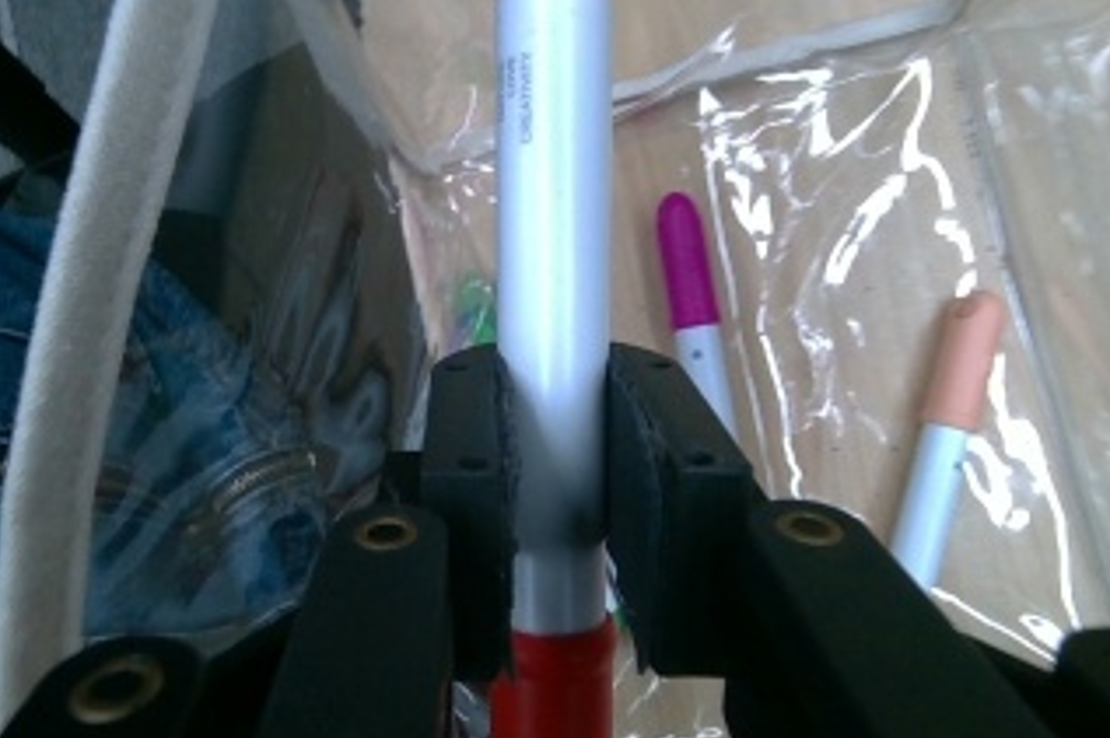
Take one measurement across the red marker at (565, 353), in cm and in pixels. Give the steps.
Actual size ≈ 1.5 cm
Edges: (502, 353), (607, 353)
Size in pixels = 607 - 502 = 105 px
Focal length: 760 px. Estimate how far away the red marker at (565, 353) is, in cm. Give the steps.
Distance = focal length · actual size / size in pixels = 760 · 1.5 / 105 = 10.9 cm
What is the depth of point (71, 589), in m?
0.088
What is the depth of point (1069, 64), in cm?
26.0
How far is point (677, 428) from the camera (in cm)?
8.5
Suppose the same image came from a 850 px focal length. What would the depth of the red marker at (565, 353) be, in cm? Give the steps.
Distance = focal length · actual size / size in pixels = 850 · 1.5 / 105 = 12.1 cm
